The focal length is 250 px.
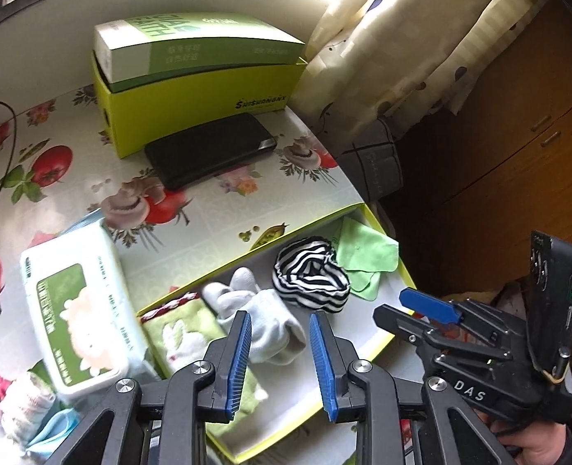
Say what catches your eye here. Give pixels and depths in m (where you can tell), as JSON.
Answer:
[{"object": "black-and-white striped cloth", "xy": [309, 275], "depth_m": 0.244}, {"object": "cable", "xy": [12, 155]}, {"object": "folded light green cloth", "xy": [366, 262], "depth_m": 0.307}, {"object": "shallow yellow-green box", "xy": [379, 345], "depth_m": 0.245}, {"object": "rabbit", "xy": [181, 336], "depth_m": 0.163}]

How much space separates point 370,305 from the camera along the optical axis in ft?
0.948

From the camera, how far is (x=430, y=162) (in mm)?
800

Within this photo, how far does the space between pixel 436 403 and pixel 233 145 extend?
321 mm

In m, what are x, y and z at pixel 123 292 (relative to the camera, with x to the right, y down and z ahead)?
(-0.120, 0.042, 0.155)

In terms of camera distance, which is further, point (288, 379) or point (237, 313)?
point (288, 379)

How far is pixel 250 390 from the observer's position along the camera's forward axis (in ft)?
0.549

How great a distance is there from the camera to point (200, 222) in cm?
25.6

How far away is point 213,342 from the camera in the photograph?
0.094m

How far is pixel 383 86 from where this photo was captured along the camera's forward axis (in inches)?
15.10

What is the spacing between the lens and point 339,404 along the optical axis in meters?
0.063

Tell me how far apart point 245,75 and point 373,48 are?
21.0cm

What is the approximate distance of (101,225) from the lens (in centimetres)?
16.5

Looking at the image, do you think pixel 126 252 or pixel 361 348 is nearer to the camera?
pixel 126 252

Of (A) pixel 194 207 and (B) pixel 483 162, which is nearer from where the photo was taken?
(A) pixel 194 207

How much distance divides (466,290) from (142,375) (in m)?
1.125

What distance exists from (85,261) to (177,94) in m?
0.197

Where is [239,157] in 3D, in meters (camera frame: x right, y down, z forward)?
(-0.057, -0.094, 0.303)
